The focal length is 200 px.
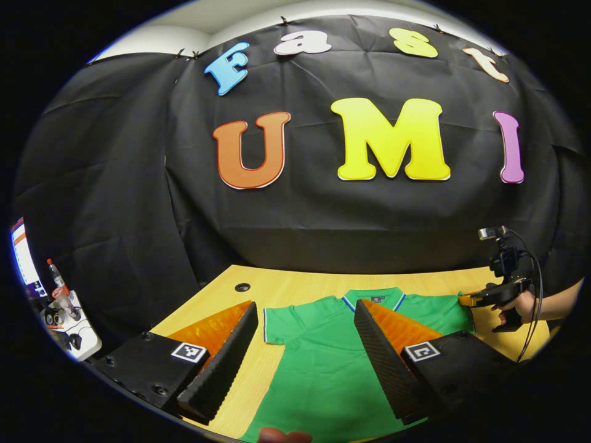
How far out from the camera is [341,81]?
456mm

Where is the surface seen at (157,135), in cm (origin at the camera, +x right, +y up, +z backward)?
(-60.9, 42.7, -62.0)

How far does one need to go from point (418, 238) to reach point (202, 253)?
82.2 cm

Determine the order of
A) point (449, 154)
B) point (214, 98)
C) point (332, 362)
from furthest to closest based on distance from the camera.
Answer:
point (214, 98) > point (449, 154) > point (332, 362)

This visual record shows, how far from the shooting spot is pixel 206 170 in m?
0.674

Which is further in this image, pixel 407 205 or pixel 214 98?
pixel 214 98

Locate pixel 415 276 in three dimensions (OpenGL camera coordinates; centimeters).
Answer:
(37.5, -19.6, -51.3)

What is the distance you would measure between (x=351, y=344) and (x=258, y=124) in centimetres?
74.2

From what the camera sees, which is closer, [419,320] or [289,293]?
[419,320]

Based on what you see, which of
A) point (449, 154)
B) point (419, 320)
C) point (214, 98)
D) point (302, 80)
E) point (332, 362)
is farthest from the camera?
point (214, 98)

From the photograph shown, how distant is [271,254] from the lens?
685 mm

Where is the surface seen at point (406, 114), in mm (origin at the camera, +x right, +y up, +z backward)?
(305, 352, -416)

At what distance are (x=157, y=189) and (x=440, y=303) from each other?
1059 millimetres

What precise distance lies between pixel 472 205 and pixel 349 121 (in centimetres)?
47.0

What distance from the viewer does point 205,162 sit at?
0.667m

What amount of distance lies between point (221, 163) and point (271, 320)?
23.52 inches

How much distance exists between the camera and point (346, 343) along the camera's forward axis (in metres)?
0.324

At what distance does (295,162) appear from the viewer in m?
0.578

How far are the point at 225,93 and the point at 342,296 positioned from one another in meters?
0.910

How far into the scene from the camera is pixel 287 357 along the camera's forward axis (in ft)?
1.000

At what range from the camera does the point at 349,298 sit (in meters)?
0.479

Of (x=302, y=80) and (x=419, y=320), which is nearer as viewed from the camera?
(x=419, y=320)

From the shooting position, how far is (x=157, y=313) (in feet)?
2.062
